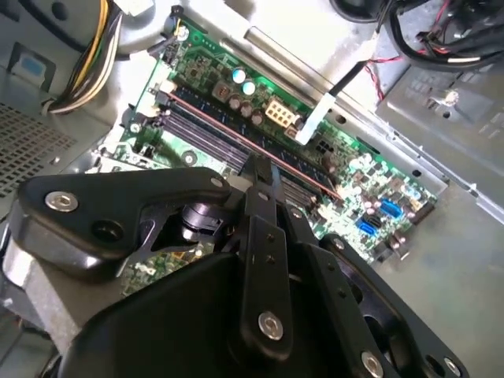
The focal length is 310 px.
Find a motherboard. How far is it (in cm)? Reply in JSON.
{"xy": [209, 110], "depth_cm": 19.9}
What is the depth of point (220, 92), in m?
0.205
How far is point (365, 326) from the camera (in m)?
0.074
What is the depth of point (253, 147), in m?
0.210
